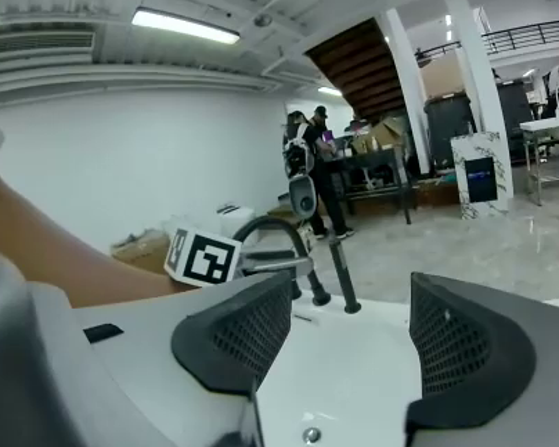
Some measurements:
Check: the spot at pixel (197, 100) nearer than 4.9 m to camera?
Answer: yes
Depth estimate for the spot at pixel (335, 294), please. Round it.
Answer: 1.5 m
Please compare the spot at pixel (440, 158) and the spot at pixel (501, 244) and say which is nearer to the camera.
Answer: the spot at pixel (501, 244)
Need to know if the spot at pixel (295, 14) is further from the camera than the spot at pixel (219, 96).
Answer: no
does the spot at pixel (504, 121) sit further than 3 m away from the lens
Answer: no
